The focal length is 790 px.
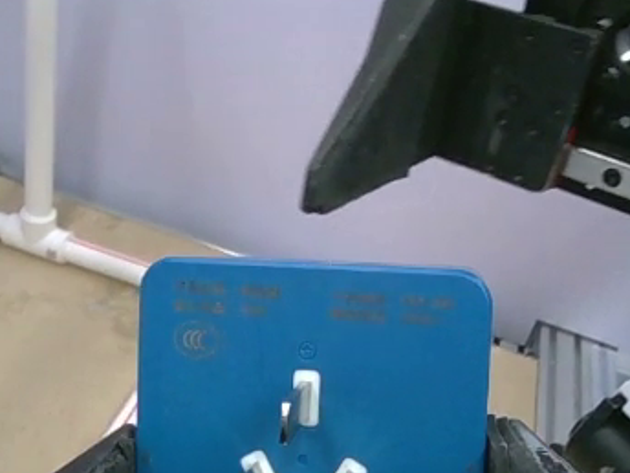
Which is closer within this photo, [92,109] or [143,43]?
[143,43]

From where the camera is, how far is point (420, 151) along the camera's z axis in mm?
232

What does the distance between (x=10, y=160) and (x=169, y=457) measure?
0.948 meters

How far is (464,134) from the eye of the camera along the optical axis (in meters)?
0.242

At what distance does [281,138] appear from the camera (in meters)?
0.879

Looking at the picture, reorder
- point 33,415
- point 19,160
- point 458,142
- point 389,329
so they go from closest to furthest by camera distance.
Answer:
point 389,329 < point 458,142 < point 33,415 < point 19,160

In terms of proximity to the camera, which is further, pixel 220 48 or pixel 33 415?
pixel 220 48

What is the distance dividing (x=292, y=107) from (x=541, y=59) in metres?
0.645

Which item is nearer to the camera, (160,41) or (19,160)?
(160,41)

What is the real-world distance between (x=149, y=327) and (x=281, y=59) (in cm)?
73.0

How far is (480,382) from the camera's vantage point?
12.2 centimetres

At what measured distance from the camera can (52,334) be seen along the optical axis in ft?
2.419

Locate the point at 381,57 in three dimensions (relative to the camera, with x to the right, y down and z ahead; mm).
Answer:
(17, -44, 200)

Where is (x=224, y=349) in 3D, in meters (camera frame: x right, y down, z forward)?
(-0.015, 0.019, 0.129)

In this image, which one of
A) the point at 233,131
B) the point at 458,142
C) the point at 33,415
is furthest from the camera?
the point at 233,131

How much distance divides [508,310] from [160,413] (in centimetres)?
82.0

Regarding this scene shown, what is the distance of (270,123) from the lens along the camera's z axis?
875 millimetres

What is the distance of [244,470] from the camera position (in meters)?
0.127

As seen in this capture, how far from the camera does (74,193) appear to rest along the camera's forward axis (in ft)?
3.256

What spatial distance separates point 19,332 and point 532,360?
528 mm

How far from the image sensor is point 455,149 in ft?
0.801

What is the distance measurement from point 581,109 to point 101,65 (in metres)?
0.750

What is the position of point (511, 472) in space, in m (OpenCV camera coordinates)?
(0.029, 0.035, 0.112)
